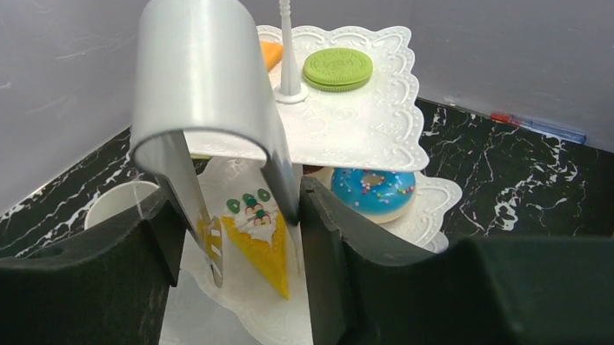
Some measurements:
Question: Is the blue donut right of the gripper or left of it?
A. left
B. right
Answer: B

Question: gripper pushed 10 cm where it points... still short of the blue donut?
A. No
B. Yes
Answer: A

